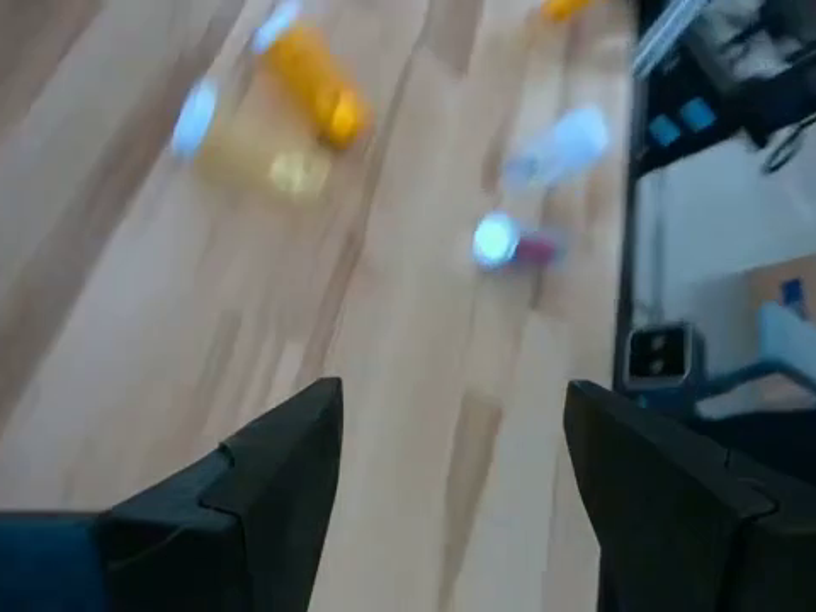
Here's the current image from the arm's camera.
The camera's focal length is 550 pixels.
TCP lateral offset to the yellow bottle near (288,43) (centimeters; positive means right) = -6.9
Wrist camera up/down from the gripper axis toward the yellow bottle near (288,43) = up
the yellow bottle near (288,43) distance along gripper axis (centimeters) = 18.0
